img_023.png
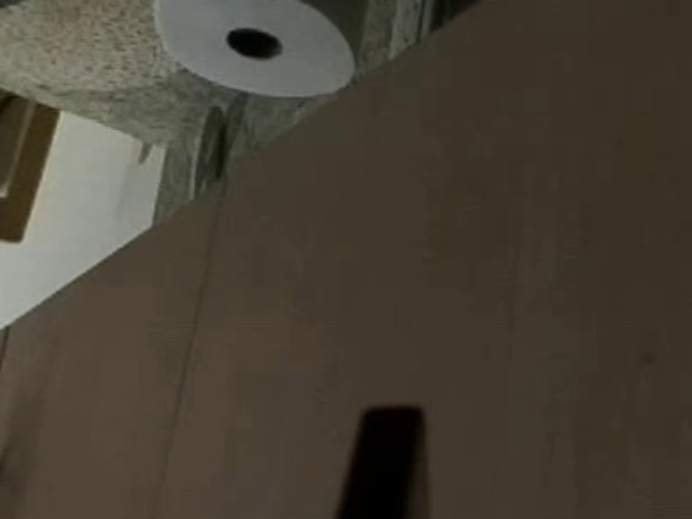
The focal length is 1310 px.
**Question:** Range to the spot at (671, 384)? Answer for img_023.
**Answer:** 24.6 cm

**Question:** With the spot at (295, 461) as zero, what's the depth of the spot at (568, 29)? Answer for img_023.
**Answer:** -5.7 cm

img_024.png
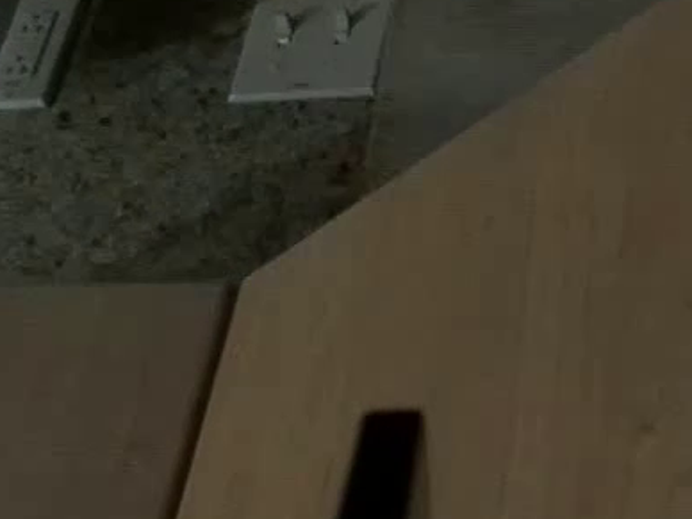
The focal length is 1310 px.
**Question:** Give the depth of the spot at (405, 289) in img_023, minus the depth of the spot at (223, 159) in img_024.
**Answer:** -61.2 cm

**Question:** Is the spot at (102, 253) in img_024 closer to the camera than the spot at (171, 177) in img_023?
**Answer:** Yes

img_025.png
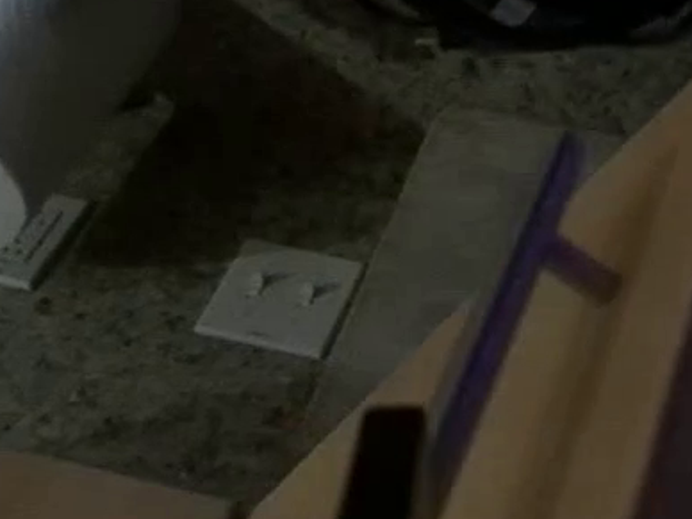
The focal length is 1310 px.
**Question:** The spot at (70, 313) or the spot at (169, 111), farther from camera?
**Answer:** The spot at (169, 111)

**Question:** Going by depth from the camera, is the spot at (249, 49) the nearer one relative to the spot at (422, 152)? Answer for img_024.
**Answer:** No

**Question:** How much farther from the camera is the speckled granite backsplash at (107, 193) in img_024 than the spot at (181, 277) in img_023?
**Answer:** 47.4 cm

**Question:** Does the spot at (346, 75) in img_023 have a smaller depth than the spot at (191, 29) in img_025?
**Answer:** Yes

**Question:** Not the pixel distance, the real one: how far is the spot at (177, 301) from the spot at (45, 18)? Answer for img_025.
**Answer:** 25.7 cm

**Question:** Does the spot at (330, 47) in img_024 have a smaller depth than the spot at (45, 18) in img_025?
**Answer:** Yes

